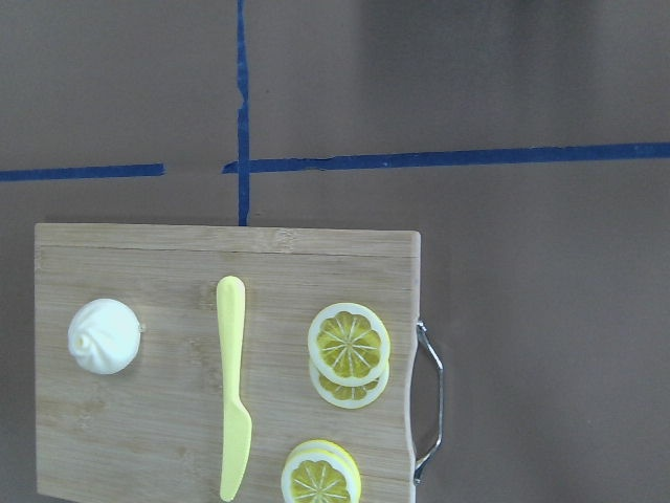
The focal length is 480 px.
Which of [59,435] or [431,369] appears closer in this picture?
[431,369]

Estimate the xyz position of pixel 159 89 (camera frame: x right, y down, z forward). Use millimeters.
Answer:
(-146, -133, 400)

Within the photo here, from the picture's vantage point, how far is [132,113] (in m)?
0.408

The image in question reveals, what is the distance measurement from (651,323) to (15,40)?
56.5 centimetres

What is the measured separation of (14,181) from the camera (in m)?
0.444

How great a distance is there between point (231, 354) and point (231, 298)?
43 millimetres

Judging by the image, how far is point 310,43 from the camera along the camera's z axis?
1.197ft

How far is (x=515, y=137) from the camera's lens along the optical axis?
330mm

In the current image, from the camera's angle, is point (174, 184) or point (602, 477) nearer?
point (602, 477)

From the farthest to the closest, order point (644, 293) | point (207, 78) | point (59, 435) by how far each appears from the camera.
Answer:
point (59, 435) → point (207, 78) → point (644, 293)

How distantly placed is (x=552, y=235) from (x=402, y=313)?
0.114 m

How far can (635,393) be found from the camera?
317mm

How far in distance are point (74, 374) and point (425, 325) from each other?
0.297 meters

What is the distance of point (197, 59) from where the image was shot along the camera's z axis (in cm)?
39.0

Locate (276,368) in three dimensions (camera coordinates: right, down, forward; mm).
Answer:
(-44, 88, 362)

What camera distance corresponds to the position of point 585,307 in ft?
1.058

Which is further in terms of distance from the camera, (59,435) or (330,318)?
(59,435)

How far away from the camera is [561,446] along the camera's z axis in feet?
1.081

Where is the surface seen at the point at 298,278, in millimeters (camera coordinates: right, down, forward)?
(-28, 21, 356)

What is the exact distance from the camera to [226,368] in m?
0.366

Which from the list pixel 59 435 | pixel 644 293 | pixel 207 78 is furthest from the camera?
pixel 59 435

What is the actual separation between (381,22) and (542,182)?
16.2 centimetres

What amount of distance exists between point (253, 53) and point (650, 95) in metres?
0.279
